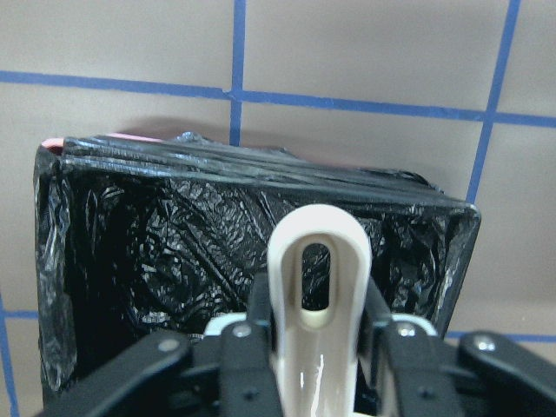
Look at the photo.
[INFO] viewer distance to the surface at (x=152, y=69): 39 cm
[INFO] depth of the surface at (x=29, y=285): 45 cm
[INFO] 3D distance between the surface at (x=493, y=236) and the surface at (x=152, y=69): 40 cm
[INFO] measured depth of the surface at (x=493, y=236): 45 cm
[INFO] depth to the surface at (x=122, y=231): 37 cm
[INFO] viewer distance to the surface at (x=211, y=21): 38 cm
